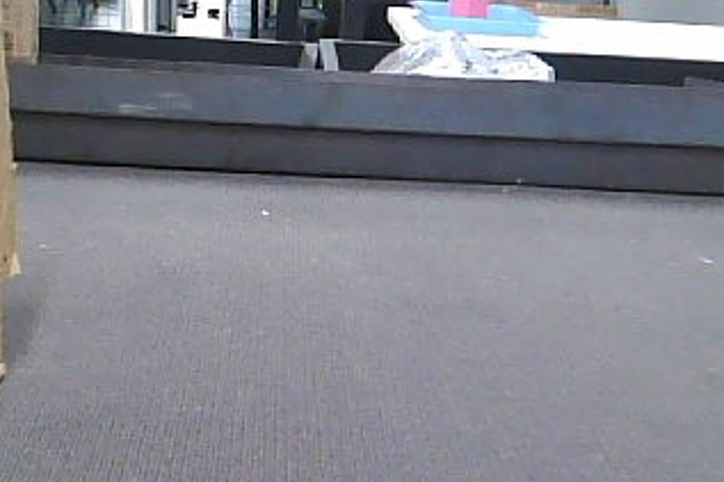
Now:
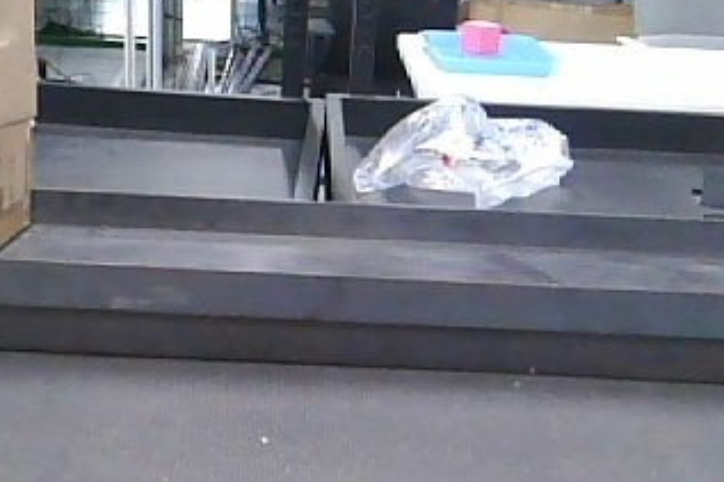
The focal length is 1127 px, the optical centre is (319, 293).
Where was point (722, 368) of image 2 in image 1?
[700, 178]
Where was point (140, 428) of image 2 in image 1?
[147, 205]
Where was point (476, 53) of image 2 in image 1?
[465, 16]
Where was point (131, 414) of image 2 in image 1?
[138, 199]
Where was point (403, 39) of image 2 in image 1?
[393, 11]
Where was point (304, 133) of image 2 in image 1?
[300, 64]
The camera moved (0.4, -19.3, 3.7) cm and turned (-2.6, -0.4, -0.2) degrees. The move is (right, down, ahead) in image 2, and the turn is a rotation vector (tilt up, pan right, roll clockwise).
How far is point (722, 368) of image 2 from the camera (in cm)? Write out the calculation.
Match in image 1: (700, 178)
Lens distortion: small
With the camera's turn undone = (700, 178) rotated by (2.6, 0.4, 0.2) degrees = (711, 127)
Shift in y = 127 - 368 = -241 px
Pixels from centre = 127 - 293 = -166 px
Depth = (focal length * move down - pixels from centre * move ahead) / shift = (1127 * (-19.3) - (-166) * 3.7) / (-241) = (-21751.1 - (-614.2)) / (-241) = -21136.9 / (-241) = 87.7 cm
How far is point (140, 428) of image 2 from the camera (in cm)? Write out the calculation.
Match in image 1: (147, 205)
Lens distortion: small
With the camera's turn undone = (147, 205) rotated by (2.6, 0.4, 0.2) degrees = (155, 153)
Shift in y = 153 - 428 = -275 px
Pixels from centre = 153 - 293 = -140 px
Depth = (focal length * move down - pixels from centre * move ahead) / shift = (1127 * (-19.3) - (-140) * 3.7) / (-275) = (-21751.1 - (-518)) / (-275) = -21233.1 / (-275) = 77.2 cm
